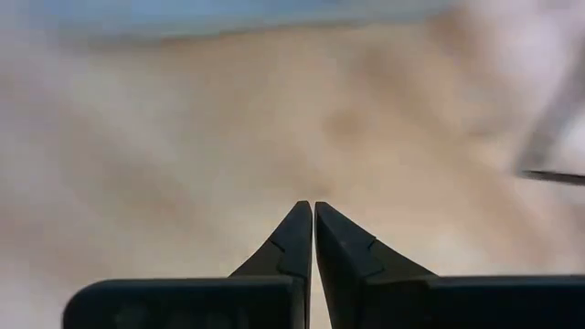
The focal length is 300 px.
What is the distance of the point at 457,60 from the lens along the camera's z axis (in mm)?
186

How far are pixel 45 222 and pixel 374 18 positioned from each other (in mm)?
193

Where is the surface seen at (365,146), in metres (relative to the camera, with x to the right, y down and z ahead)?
(0.043, -0.009, 0.172)

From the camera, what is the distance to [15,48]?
12.1 cm

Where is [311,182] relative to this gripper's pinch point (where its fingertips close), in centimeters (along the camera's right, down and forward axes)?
(0.1, -0.8, 5.4)

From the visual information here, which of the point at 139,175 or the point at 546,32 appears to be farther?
the point at 546,32

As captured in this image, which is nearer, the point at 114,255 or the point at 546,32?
the point at 114,255

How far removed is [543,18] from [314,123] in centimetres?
18.7

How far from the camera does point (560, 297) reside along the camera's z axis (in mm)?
35

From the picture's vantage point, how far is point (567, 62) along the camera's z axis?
0.705ft

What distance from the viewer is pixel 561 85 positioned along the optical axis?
21.5cm

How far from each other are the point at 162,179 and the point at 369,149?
11.3cm

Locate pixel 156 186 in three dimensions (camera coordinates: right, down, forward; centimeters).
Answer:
(-6.4, 1.2, 14.1)

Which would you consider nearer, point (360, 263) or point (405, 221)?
point (360, 263)

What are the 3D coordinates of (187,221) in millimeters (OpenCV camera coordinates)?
(-51, 29, 146)

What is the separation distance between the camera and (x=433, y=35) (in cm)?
18.0

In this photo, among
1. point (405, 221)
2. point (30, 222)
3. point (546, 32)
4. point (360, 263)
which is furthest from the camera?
point (546, 32)

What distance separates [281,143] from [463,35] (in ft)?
0.453

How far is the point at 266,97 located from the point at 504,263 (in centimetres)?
20.8

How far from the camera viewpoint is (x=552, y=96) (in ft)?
0.700

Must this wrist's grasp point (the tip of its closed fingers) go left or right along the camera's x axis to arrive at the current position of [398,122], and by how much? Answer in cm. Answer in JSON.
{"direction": "right", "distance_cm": 5.4}

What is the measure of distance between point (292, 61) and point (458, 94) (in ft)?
0.369

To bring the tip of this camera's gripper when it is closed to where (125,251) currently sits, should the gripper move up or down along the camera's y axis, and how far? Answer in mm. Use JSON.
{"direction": "down", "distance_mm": 24}

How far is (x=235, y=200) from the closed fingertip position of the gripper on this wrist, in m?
0.058

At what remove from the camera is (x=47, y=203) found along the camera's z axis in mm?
128

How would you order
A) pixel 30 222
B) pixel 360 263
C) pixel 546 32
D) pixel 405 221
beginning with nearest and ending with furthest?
pixel 360 263 < pixel 30 222 < pixel 405 221 < pixel 546 32

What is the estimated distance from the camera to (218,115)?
0.480 feet
